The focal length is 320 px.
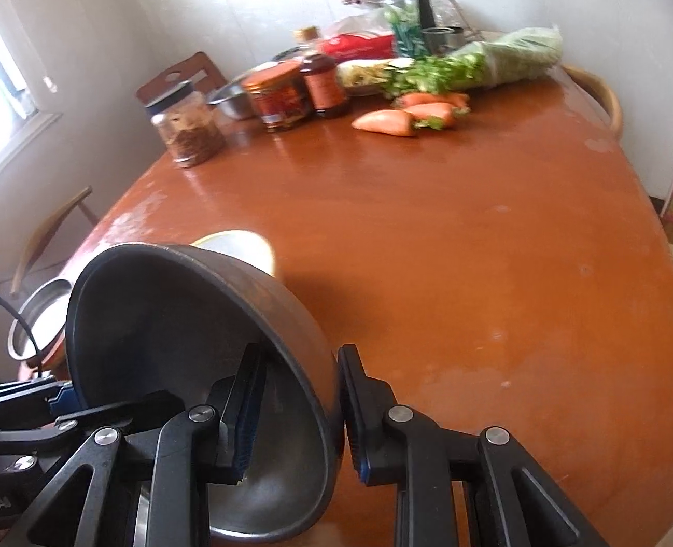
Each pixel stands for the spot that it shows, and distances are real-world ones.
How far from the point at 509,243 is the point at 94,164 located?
138.3cm

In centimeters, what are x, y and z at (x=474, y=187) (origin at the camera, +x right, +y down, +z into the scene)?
(13.8, -8.3, 28.7)

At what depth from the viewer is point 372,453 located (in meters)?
0.069

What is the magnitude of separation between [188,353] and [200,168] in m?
0.439

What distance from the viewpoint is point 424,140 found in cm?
36.1

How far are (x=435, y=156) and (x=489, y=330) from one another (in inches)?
8.58

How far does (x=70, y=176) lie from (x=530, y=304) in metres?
1.381

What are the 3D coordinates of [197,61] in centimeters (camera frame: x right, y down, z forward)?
(-59.0, -93.9, 108.5)

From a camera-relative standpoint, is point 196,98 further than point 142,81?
No

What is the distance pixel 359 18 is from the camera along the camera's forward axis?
1.755ft

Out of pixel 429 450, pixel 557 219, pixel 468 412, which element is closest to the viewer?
pixel 429 450

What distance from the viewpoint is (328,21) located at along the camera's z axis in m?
0.913

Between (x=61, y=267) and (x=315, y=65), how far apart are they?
3.712ft

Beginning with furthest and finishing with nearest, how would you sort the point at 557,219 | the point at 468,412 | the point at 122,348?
1. the point at 557,219
2. the point at 468,412
3. the point at 122,348

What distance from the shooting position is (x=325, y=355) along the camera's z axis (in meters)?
0.099

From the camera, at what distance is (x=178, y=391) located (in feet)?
0.427

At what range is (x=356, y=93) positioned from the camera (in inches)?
18.73

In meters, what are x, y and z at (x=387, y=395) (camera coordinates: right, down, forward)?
(0.016, 0.036, 0.089)

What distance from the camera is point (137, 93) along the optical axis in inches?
34.92

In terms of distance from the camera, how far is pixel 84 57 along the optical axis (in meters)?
0.759

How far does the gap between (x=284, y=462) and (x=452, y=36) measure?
78.6 cm

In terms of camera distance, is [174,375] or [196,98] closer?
[174,375]
